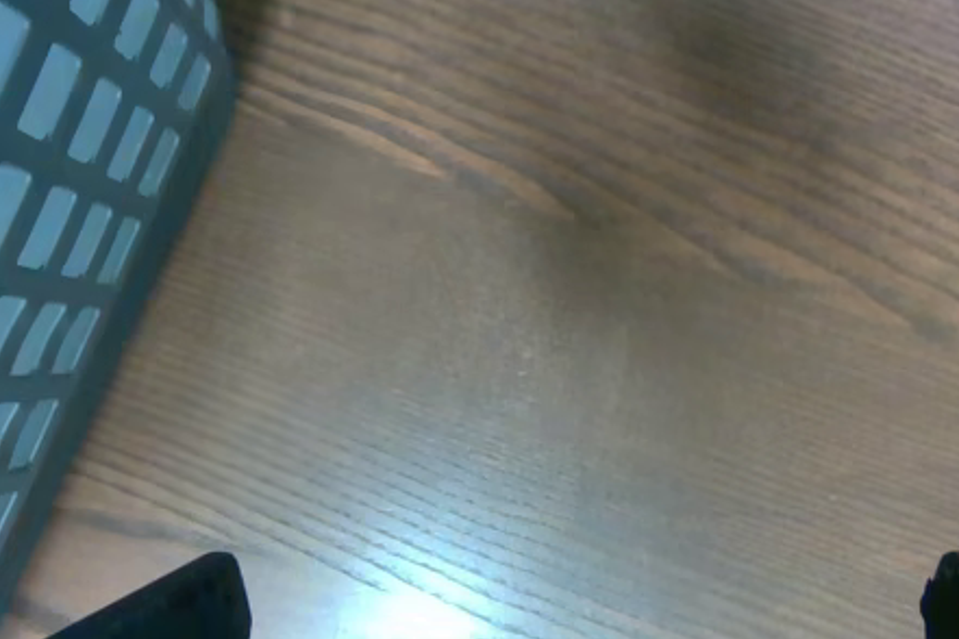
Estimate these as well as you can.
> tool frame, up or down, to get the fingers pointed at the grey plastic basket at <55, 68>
up
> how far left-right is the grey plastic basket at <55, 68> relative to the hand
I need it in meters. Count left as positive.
0.145
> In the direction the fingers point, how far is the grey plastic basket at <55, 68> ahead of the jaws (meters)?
0.137
